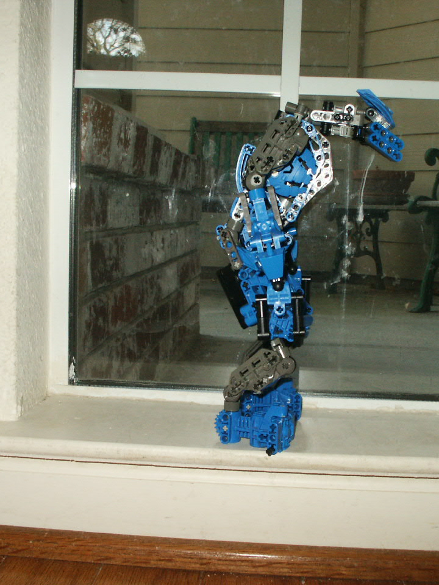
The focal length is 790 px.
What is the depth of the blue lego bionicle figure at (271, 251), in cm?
62.8
